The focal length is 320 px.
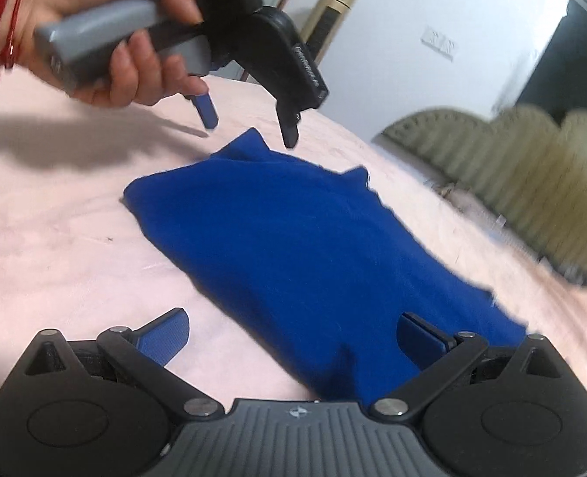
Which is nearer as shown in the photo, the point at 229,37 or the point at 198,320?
the point at 198,320

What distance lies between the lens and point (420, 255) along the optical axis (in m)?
0.342

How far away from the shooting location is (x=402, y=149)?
1.413 meters

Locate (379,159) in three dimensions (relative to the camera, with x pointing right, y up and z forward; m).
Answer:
(0.187, 0.173, 0.682)

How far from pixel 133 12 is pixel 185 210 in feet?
0.433

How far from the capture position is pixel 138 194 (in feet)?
0.621

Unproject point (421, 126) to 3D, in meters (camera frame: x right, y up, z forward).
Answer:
(0.575, 0.505, 1.317)

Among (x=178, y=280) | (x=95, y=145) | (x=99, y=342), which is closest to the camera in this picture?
(x=99, y=342)

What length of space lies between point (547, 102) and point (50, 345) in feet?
5.993

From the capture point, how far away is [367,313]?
207mm

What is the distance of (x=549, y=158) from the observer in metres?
1.136

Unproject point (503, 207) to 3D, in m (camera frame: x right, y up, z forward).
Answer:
(1.002, 0.147, 1.312)

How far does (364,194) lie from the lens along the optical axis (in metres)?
0.348

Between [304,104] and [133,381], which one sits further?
[304,104]

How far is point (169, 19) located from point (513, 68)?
1.600 metres

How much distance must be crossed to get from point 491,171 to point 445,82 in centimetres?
46.3

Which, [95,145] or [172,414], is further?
[95,145]

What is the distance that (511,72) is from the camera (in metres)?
1.116

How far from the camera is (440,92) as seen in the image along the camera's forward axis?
49.69 inches

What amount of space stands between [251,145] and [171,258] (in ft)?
0.594

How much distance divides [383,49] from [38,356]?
62.05 inches

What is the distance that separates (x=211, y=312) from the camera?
0.159 m

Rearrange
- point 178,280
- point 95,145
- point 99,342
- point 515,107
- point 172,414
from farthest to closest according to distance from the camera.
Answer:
point 515,107, point 95,145, point 178,280, point 99,342, point 172,414
